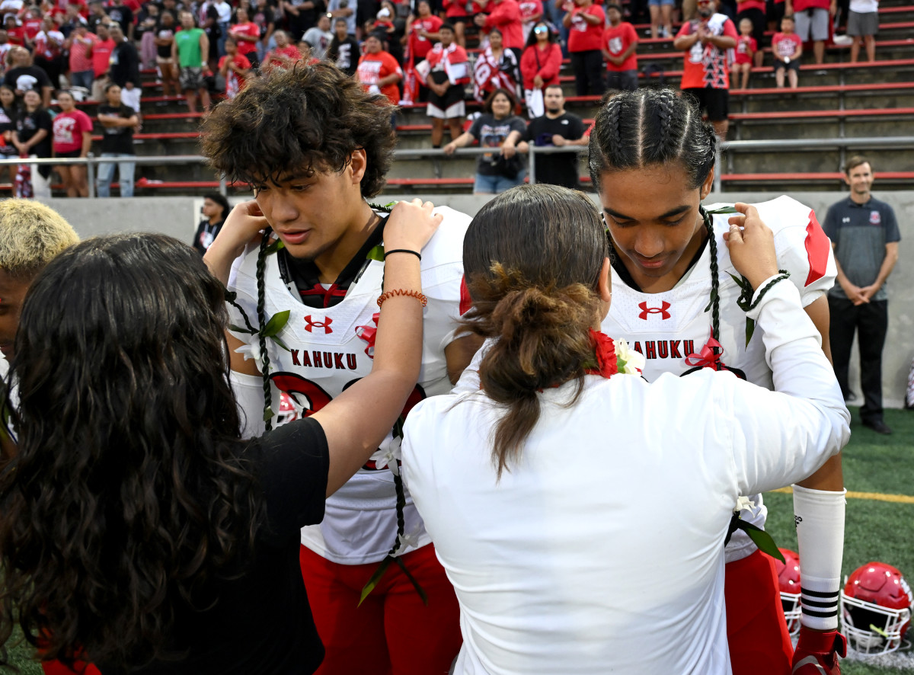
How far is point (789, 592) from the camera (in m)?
3.291
